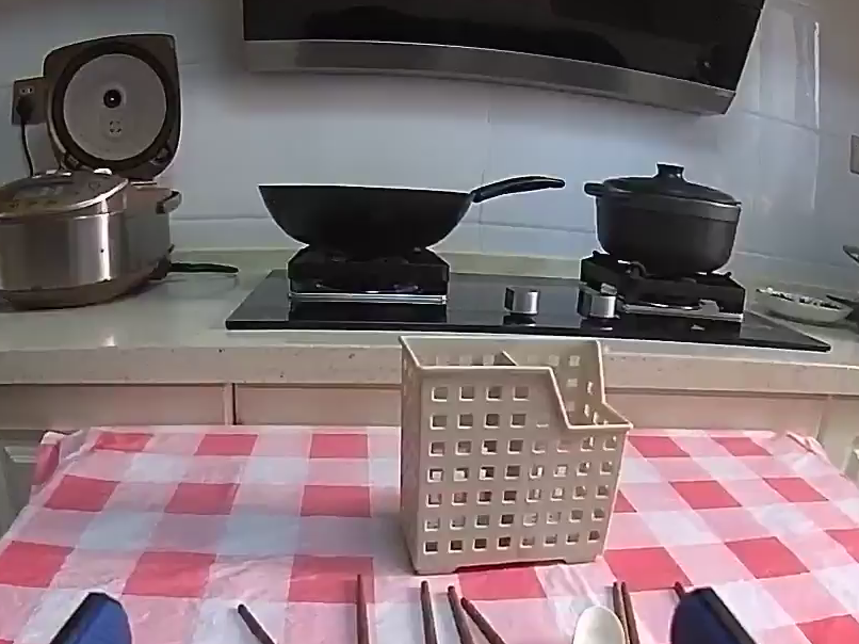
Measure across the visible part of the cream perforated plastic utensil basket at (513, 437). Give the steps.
True size ≈ 15.9 cm
Edges: (515, 340), (515, 562)
Size in the image = 562 - 340 = 222 px
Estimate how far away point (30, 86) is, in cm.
102.2
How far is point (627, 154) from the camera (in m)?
1.178
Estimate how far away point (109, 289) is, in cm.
85.6
